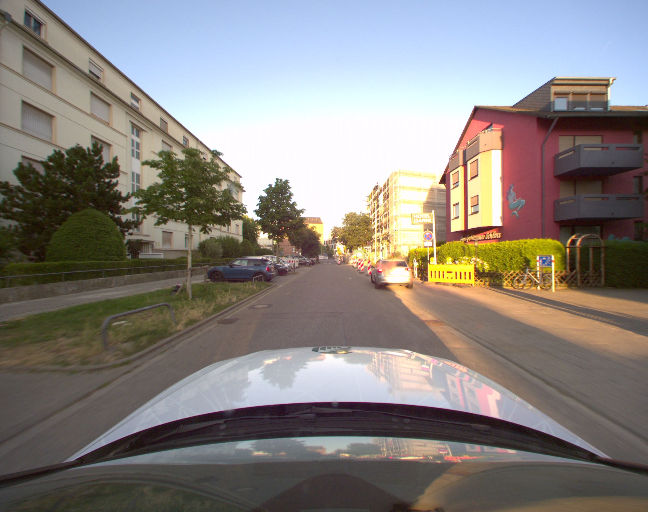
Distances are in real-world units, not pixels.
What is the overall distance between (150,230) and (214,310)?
21.0 metres

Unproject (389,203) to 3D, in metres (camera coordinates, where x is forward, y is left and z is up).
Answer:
(36.13, -9.11, 7.48)

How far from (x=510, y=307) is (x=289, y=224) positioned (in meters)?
16.6

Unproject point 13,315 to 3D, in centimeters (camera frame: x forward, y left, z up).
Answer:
(619, 803, -153)

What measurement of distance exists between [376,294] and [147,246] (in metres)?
22.5

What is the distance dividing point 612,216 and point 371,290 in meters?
14.4

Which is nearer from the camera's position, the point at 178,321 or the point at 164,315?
the point at 178,321

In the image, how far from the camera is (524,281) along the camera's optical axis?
1068cm

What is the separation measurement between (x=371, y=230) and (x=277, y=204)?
3375 centimetres

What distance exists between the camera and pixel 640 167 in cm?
1348

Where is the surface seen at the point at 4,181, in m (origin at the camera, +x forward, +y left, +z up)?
(12.48, 16.70, 3.69)

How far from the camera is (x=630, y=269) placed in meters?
10.5

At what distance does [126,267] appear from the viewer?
38.8 ft

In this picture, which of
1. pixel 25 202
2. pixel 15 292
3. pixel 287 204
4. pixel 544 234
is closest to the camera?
pixel 15 292

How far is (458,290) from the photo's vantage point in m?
10.7

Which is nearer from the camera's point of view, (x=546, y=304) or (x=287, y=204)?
(x=546, y=304)

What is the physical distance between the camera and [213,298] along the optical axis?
8.56 meters

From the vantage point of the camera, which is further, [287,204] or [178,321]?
[287,204]

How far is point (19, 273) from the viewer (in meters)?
9.17

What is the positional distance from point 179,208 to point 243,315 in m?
4.38

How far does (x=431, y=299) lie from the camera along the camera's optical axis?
862 cm

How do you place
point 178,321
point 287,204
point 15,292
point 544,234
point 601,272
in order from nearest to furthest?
point 178,321 → point 15,292 → point 601,272 → point 544,234 → point 287,204

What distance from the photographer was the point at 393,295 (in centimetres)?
995
